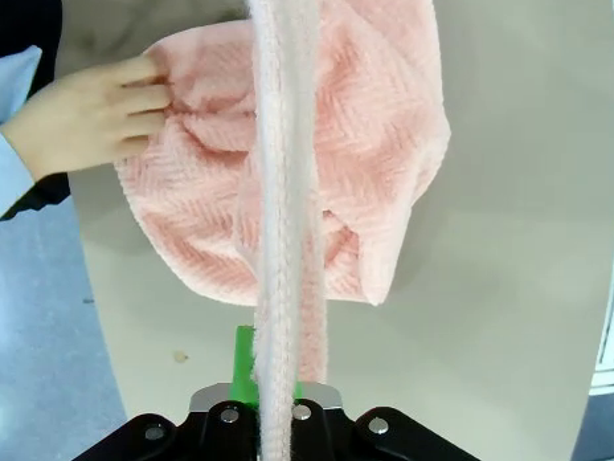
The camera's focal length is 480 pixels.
[INFO] distance from the surface at column 544, row 298 to the towel at column 361, row 100: 29 cm
[INFO] distance from the surface at column 430, row 220 to the surface at column 241, row 149: 20 cm
[INFO] distance from the surface at column 484, row 8 to the surface at column 244, row 39: 23 cm
